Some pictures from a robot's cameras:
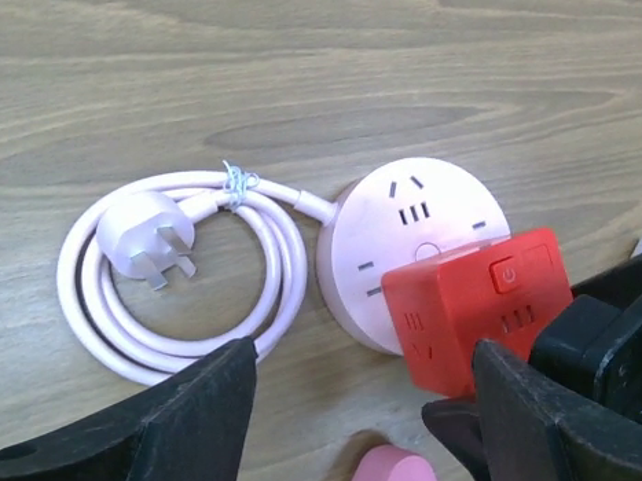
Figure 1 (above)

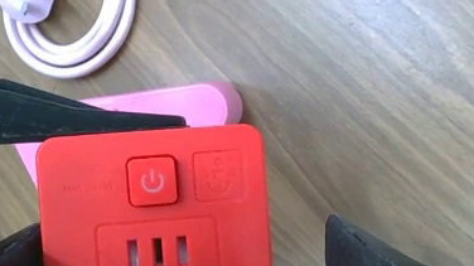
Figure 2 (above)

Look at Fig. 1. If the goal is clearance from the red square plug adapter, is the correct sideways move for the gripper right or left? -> left
